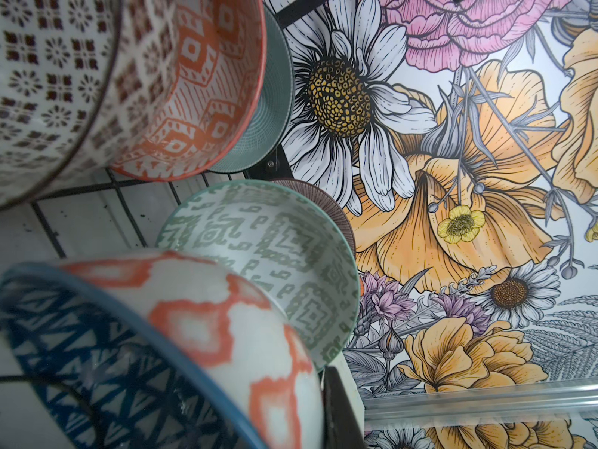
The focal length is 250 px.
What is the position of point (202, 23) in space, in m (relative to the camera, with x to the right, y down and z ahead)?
(-0.056, -0.110, 0.158)

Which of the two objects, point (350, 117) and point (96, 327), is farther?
point (350, 117)

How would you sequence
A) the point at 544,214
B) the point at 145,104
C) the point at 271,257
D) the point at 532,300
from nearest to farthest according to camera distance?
the point at 145,104 < the point at 271,257 < the point at 544,214 < the point at 532,300

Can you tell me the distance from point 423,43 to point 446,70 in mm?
43

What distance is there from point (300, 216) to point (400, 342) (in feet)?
1.40

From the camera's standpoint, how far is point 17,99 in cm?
11.2

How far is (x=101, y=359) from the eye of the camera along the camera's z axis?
0.11 meters

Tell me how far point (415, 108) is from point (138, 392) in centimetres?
39.1

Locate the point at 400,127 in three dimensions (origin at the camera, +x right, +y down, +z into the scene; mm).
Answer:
(144, -126, 353)

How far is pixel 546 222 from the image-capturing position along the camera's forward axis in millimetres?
345

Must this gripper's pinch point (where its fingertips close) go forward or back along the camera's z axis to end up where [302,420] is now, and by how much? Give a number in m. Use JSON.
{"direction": "back", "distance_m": 0.036}

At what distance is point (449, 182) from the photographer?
0.36m

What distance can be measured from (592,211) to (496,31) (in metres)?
0.27

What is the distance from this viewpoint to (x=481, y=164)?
1.123 feet

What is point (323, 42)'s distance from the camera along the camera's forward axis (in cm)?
34.5

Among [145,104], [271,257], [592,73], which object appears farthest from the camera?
[592,73]

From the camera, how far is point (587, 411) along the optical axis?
0.38m

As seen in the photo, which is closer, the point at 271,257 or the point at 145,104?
the point at 145,104

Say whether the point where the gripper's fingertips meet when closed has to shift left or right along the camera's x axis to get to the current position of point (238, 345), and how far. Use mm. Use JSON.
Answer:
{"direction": "left", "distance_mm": 17}

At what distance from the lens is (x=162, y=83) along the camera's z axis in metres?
0.08

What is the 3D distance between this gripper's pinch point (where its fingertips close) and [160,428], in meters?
0.08

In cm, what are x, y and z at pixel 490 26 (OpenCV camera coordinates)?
(22.8, -21.9, 29.8)

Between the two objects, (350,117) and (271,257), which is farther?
(350,117)

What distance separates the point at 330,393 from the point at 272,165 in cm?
20.8

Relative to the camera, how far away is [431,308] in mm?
429

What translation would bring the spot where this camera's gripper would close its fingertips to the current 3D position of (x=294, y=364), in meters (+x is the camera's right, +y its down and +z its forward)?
(-0.005, -0.023, -0.030)

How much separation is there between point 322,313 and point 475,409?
1.654 ft
